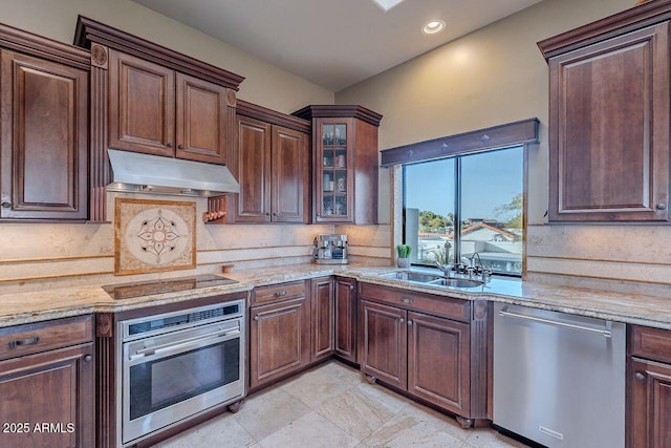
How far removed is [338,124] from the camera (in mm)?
3375

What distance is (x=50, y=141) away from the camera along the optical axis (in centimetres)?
187

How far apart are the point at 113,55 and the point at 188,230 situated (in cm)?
140

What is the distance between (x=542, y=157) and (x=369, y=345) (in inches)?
84.6

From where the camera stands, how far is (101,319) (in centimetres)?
181

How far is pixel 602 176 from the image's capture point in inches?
76.2

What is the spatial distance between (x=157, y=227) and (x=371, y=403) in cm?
229

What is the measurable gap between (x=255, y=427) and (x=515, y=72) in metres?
3.47

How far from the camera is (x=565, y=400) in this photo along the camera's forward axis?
6.06 ft

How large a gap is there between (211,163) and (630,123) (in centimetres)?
285

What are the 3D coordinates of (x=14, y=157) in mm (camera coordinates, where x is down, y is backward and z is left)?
(-374, -1761, 1820)

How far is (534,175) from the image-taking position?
8.31 feet

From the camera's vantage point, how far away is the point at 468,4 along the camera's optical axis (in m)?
2.52

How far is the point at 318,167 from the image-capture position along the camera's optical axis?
3.37 m

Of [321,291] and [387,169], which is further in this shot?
[387,169]

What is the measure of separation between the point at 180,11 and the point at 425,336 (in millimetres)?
3336

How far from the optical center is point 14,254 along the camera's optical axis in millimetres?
2012

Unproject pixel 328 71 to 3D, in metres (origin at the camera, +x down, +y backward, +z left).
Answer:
(-1.77, -3.63, 0.08)

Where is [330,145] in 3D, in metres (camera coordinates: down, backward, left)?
(-0.86, -3.40, 0.05)

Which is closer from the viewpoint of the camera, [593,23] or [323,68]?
[593,23]

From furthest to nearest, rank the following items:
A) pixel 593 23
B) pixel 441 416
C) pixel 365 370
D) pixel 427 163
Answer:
pixel 427 163 > pixel 365 370 > pixel 441 416 > pixel 593 23

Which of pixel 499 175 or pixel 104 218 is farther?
pixel 499 175

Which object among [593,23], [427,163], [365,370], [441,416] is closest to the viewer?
[593,23]
